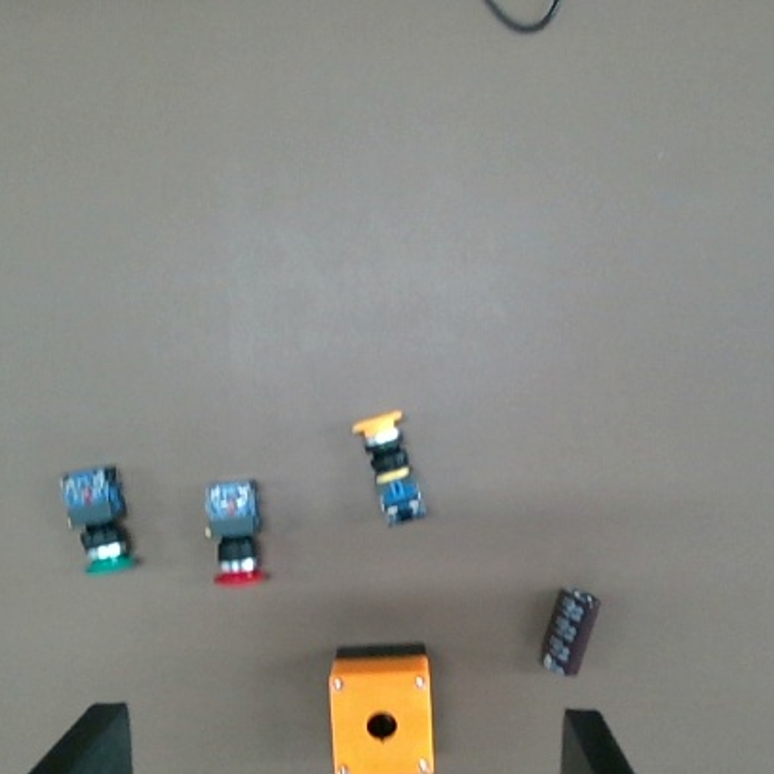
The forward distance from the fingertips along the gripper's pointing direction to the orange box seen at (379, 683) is 34.7 centimeters.
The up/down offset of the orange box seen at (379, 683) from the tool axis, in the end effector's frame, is 14.1 centimeters down.
